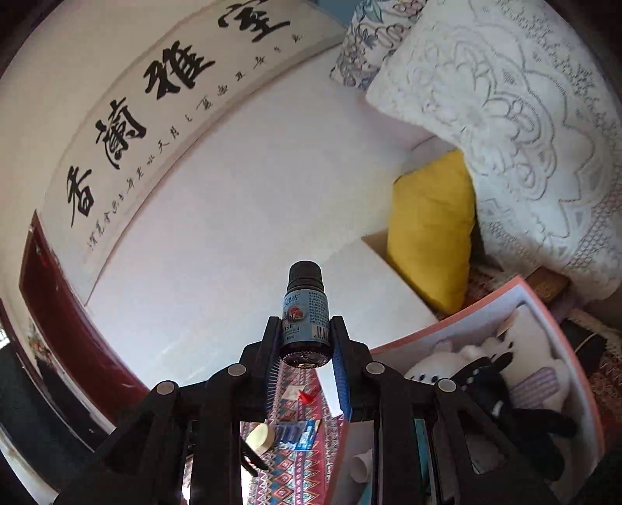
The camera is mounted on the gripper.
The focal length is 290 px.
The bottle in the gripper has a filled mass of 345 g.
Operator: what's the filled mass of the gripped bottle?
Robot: The filled mass is 345 g.
Operator: Need the farther of the yellow pillow at pixel (431, 229) and the calligraphy scroll at pixel (155, 117) from the camera. Reply in plain English.
Robot: It would be the calligraphy scroll.
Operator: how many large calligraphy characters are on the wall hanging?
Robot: There are four large characters.
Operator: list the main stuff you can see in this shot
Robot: A small bottle held in a black gripper, a calligraphy hanging, cushions, a pink-rimmed bin of plush toys, and a patterned cloth with small items on it.
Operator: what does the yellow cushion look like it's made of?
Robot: It looks like it's made of fabric.
Operator: how far away is the blue packet at pixel (297, 434) from the patterned cloth at pixel (295, 466)
Measure in inches. Reply in plain English.
Robot: Around 3.8 in.
